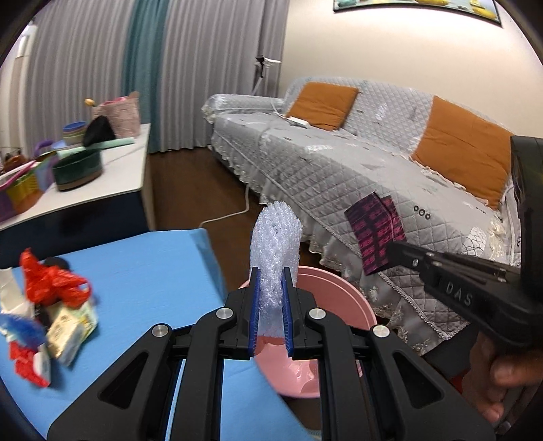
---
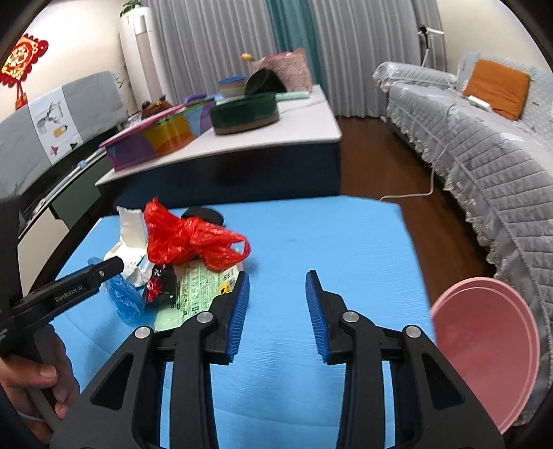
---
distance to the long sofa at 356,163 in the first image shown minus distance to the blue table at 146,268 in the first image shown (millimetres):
290
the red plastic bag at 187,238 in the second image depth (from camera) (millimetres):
239
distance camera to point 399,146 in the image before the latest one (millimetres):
953
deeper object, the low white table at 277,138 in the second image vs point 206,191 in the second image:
point 206,191 in the second image
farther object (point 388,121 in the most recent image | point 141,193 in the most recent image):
point 388,121 in the most recent image
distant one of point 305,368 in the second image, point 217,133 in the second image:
point 217,133 in the second image
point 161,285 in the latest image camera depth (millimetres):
223
